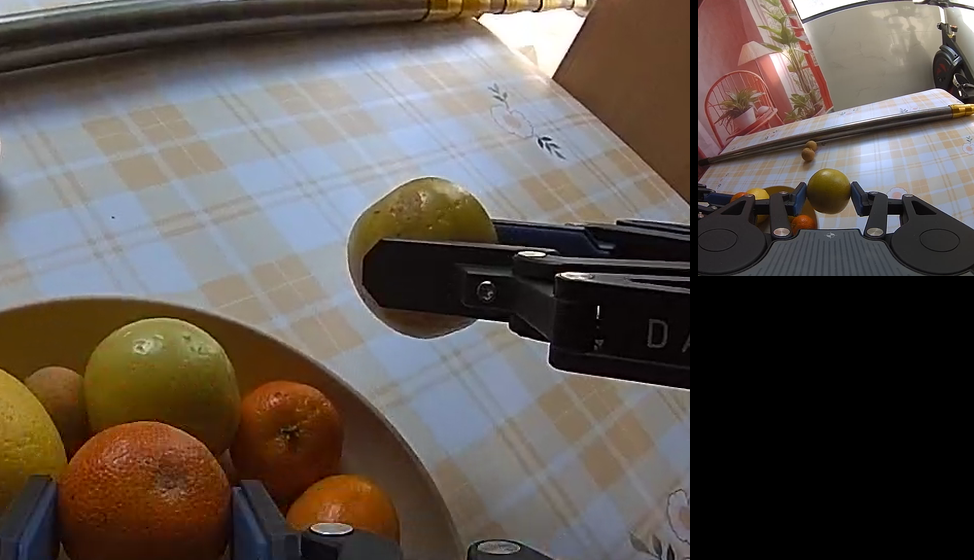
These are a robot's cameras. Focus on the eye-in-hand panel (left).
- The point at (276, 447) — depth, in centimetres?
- 21.8 cm.
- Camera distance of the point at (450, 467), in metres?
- 0.274 m.
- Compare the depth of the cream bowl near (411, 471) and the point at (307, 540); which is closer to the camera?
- The point at (307, 540).
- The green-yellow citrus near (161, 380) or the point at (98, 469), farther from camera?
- The green-yellow citrus near (161, 380).
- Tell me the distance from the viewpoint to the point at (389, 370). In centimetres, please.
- 29.3 cm.
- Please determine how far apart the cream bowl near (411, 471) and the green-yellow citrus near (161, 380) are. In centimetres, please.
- 8.5 cm.
